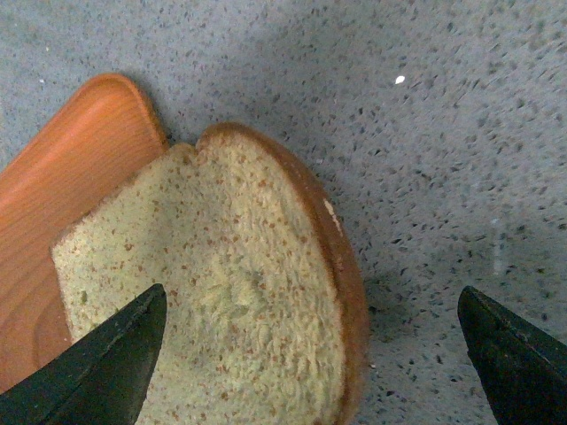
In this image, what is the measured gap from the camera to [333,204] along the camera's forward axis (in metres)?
0.134

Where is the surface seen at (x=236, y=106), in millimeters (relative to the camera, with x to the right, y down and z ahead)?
(-21, -49, 157)

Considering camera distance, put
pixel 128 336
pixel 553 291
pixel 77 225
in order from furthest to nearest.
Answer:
pixel 77 225
pixel 553 291
pixel 128 336

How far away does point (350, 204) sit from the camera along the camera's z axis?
0.131 m

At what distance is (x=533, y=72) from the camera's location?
0.110 m

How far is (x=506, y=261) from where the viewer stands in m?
0.108

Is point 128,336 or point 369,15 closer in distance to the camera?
point 128,336

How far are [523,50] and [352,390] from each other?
0.380 feet

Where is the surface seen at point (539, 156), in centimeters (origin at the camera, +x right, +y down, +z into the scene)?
(7.8, -1.9, 10.7)

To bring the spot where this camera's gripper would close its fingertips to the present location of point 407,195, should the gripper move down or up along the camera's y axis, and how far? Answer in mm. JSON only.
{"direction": "up", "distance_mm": 30}

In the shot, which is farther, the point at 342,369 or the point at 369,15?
the point at 369,15

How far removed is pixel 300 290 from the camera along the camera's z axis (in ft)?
0.315

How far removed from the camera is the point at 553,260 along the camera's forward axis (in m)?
0.103

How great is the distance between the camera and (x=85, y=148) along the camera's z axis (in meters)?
0.198

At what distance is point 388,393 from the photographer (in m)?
0.120

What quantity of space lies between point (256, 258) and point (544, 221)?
0.286ft

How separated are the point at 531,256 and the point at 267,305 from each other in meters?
0.081

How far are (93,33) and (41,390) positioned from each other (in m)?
0.216

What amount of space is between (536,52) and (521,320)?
0.084 meters

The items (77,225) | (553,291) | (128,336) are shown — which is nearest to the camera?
(128,336)

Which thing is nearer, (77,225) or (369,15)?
(369,15)

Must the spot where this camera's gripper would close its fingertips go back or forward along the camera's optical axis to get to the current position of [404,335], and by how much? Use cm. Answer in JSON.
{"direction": "forward", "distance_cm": 1.9}

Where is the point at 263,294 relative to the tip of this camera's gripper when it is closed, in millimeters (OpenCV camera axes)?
(-14, 0, 2)

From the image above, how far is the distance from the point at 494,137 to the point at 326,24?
7.9cm

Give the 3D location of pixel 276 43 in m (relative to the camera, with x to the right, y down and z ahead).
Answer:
(-0.003, -0.075, 0.151)

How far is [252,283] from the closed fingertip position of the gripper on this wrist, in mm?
18

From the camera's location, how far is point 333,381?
91 millimetres
